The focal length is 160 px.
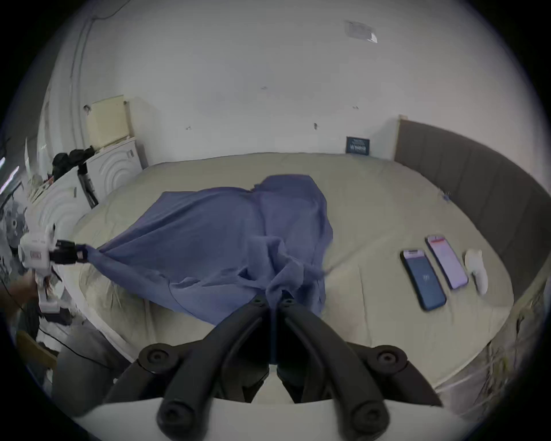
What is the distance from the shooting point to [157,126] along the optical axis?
3.428ft

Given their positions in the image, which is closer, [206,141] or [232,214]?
[232,214]

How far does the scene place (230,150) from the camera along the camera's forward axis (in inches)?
44.91

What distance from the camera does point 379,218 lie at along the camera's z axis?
1.283 ft

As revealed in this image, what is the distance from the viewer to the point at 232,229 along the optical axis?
1.193 feet

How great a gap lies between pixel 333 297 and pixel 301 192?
0.316m

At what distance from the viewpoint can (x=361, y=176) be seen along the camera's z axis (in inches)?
24.75

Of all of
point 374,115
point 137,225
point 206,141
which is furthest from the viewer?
point 206,141

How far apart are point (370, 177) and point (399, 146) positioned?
0.540m

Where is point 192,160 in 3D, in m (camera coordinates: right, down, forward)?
(-0.646, -0.471, 1.111)

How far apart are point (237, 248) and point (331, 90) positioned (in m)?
1.113

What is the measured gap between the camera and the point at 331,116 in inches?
35.64

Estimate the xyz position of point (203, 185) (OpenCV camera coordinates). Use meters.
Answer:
(-0.304, -0.152, 0.639)

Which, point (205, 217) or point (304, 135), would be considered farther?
point (304, 135)

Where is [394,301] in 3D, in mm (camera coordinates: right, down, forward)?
(209, 141, 214)

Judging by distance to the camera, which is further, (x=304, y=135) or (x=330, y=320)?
(x=304, y=135)

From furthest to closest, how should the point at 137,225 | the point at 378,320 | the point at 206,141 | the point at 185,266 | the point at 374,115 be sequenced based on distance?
the point at 206,141, the point at 374,115, the point at 137,225, the point at 185,266, the point at 378,320

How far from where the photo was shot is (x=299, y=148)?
1073 millimetres

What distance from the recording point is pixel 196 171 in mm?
834

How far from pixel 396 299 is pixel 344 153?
1.070m

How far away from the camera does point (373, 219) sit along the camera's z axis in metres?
0.390

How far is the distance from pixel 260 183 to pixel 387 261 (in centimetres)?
45.2

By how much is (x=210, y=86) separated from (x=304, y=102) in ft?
2.256
